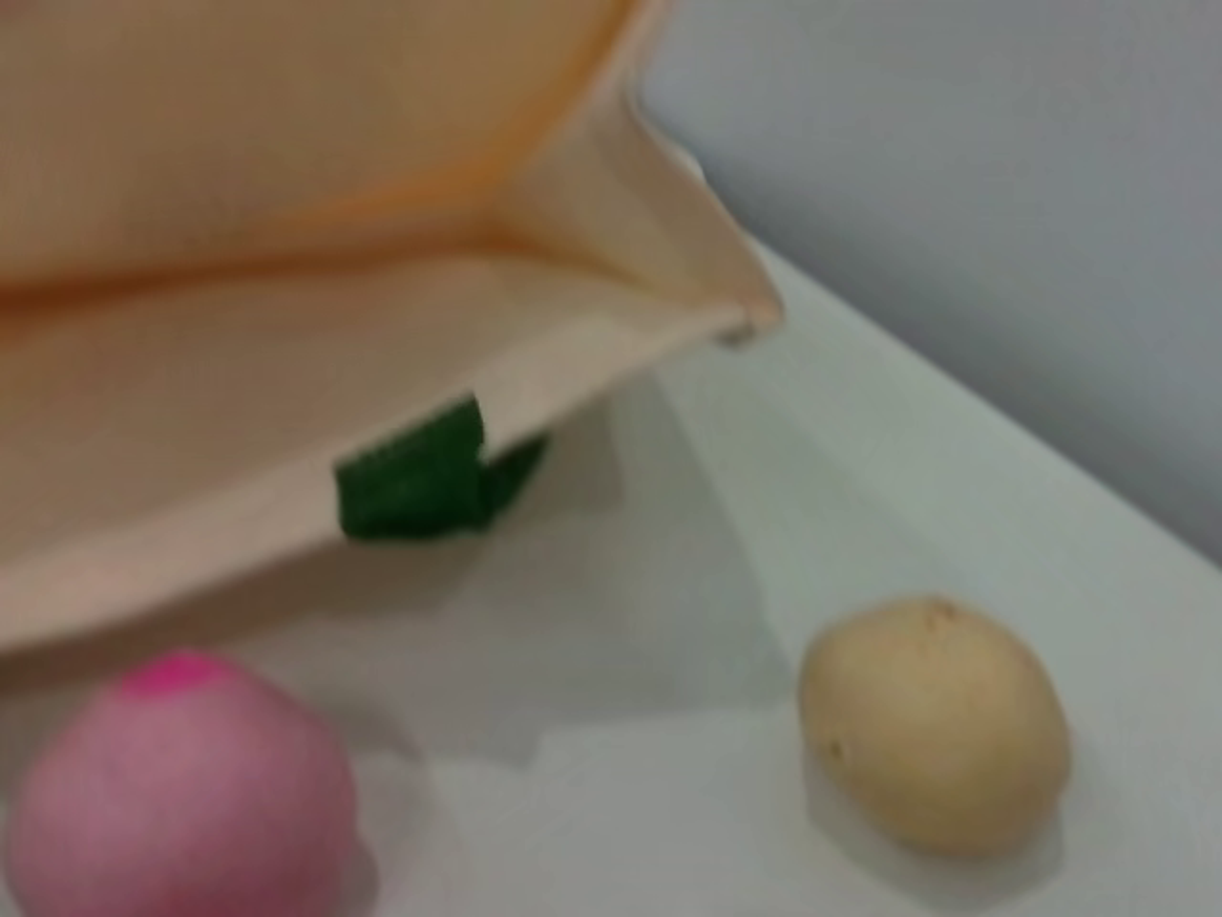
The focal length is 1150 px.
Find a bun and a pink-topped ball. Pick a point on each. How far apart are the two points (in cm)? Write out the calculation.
Bun: at (934, 723), depth ≈ 27.2 cm
Pink-topped ball: at (182, 795), depth ≈ 23.2 cm
Difference in the image plane ≈ 16.1 cm
Depth difference = 27.2 − 23.2 = 4.0 cm
Straight-line distance = √(difference in the image plane² + depth difference²) = √(16.1² + 4.0²) = 16.6 cm
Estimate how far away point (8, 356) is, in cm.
37.1
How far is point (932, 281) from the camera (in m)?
0.499
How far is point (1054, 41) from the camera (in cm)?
41.6
